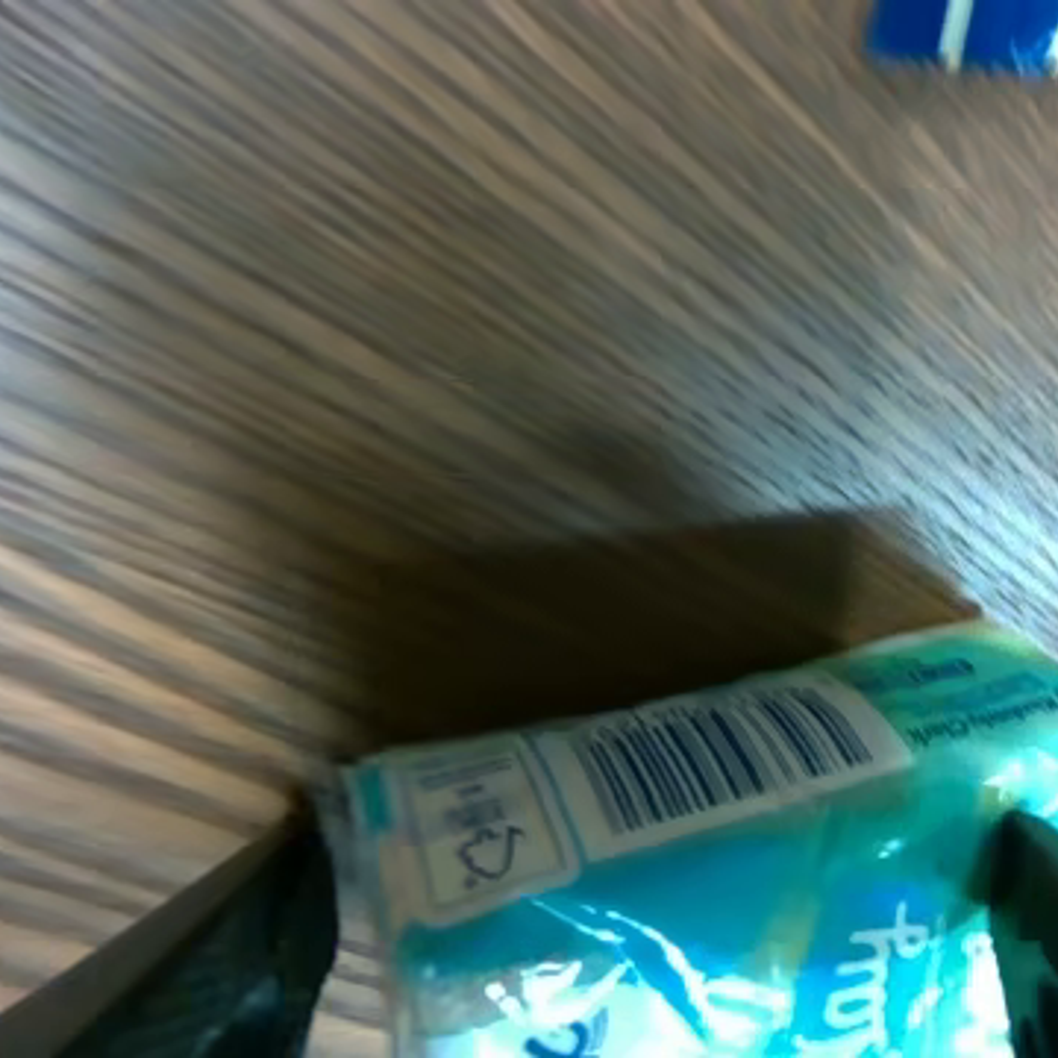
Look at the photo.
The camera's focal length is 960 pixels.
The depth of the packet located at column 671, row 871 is eight centimetres.
